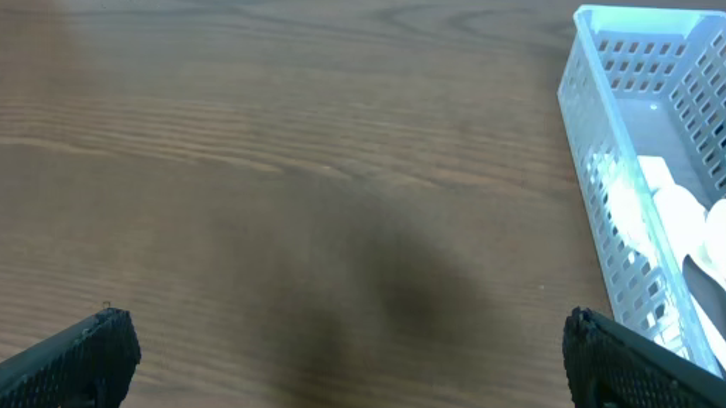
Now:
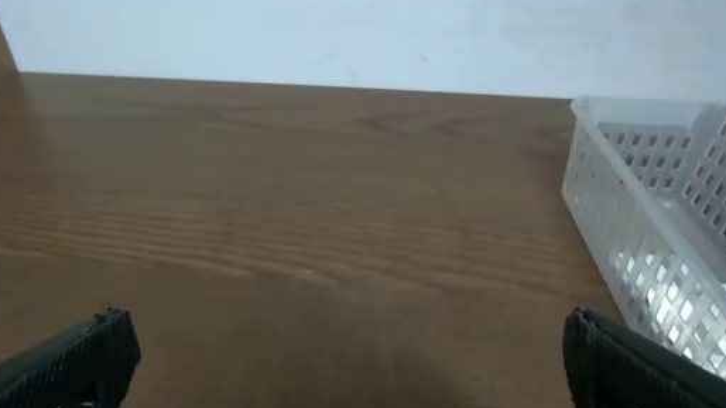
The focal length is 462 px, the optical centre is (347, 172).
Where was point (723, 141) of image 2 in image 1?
[714, 52]
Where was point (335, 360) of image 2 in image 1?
[350, 241]
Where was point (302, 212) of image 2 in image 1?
[321, 112]
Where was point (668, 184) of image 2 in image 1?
[658, 87]
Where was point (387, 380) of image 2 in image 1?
[390, 256]
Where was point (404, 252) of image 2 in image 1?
[409, 150]
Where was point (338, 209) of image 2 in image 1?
[352, 110]
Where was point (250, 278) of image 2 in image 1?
[279, 174]
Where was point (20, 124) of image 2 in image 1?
[51, 22]
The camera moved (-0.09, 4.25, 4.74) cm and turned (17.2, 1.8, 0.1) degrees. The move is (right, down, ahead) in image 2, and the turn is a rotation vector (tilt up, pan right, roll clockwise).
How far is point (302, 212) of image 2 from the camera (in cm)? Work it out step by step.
Same point in image 1: (321, 112)
Lens distortion: small
Without the rotation = (321, 112) rotated by (-17.2, -1.8, -0.1) degrees = (306, 252)
Shift in y = 252 - 212 = 40 px
Pixels from centre = 252 - 172 = 80 px
Depth = (focal length × move down - pixels from centre × move ahead) / shift = (462 × 4.25 - 80 × 4.74) / 40 = (1963.5 - 379.2) / 40 = 1584.3 / 40 = 39.6 cm
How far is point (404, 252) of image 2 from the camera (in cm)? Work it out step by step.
Same point in image 1: (409, 150)
Lens distortion: small
Without the rotation = (409, 150) rotated by (-17.2, -1.8, -0.1) degrees = (396, 291)
Shift in y = 291 - 252 = 39 px
Pixels from centre = 291 - 172 = 119 px
Depth = (focal length × move down - pixels from centre × move ahead) / shift = (462 × 4.25 - 119 × 4.74) / 39 = (1963.5 - 564.06) / 39 = 1399.44 / 39 = 35.9 cm
